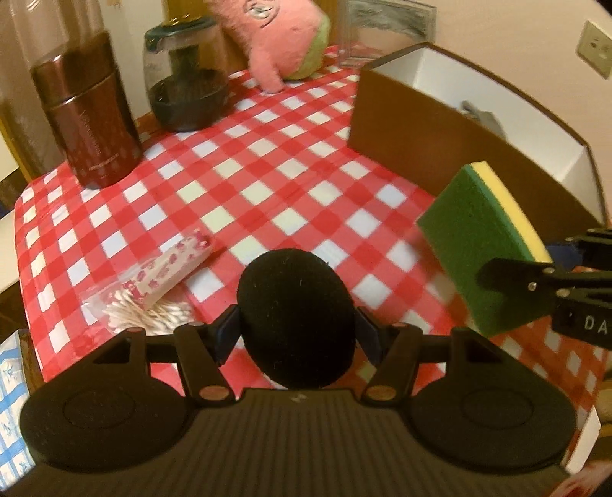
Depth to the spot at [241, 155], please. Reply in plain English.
The spot at [241, 155] lies at roughly 34.4 cm from the camera.
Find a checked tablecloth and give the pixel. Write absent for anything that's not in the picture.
[237, 184]
